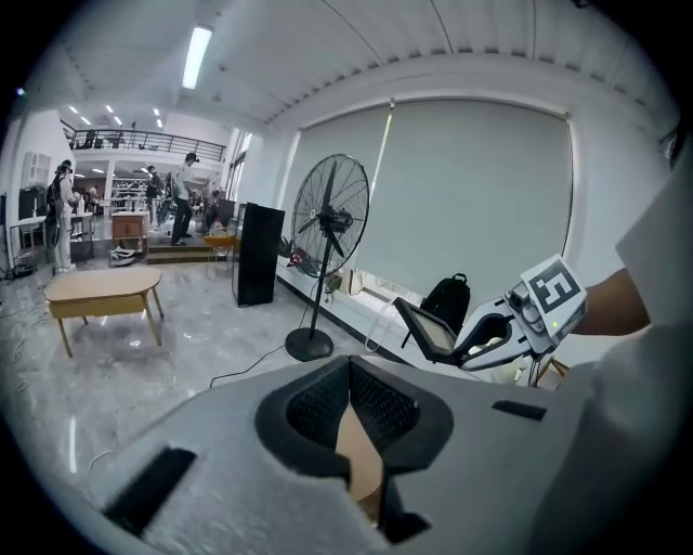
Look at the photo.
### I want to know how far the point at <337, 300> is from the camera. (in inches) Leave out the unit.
65.7

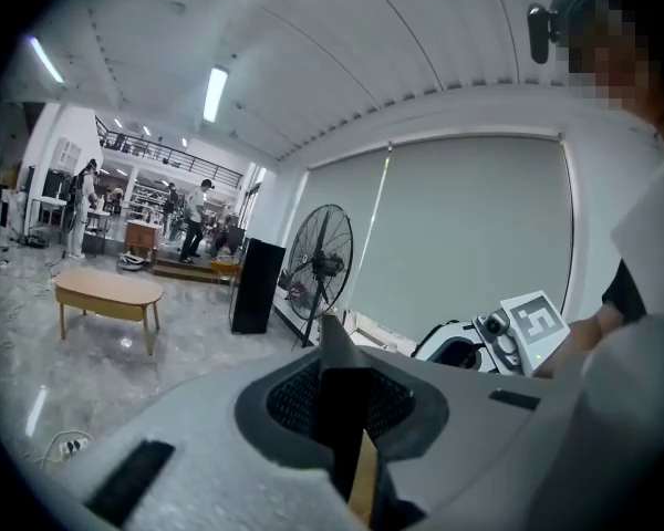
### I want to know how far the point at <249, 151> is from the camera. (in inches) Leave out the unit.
112.6

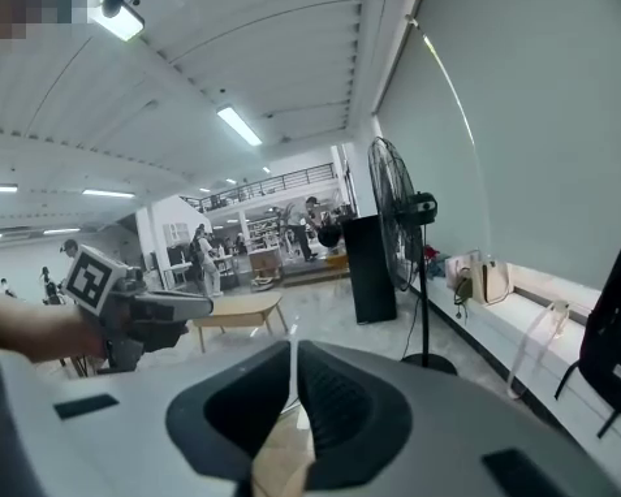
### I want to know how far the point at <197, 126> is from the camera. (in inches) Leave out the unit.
90.3

